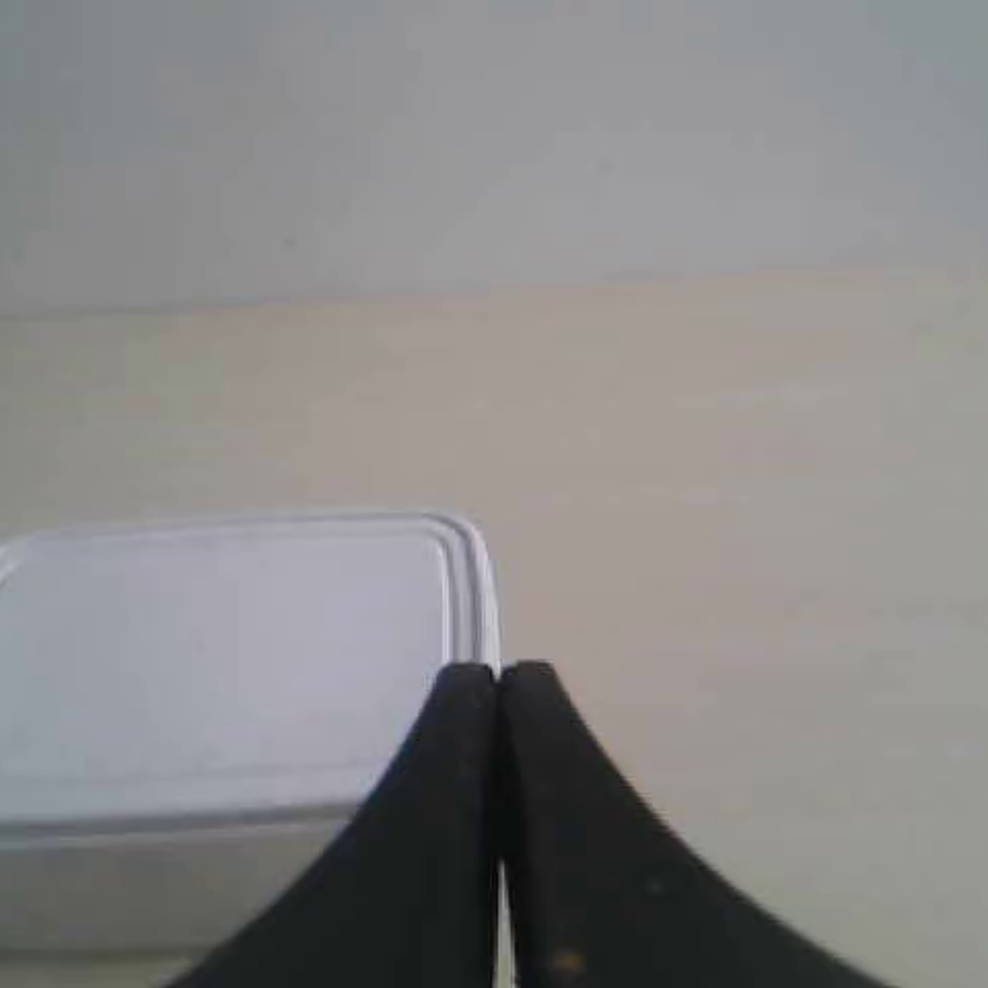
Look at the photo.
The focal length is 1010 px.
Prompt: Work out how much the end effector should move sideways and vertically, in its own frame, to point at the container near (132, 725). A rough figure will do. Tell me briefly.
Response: Move the gripper 10 cm left and 11 cm down.

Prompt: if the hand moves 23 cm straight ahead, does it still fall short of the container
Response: No.

